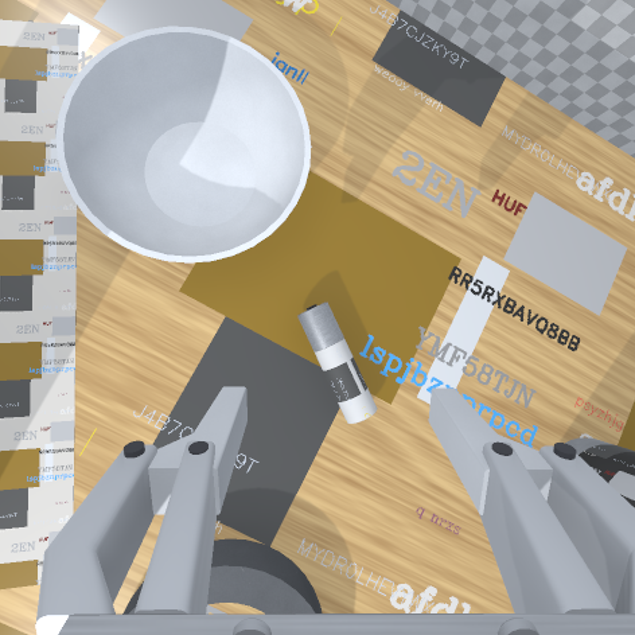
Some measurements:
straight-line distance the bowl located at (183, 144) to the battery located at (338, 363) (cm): 14.9
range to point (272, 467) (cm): 21.2
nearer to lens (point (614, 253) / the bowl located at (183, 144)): bowl located at (183, 144)
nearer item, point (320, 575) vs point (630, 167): point (320, 575)
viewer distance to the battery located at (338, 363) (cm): 20.1
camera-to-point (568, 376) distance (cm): 24.1
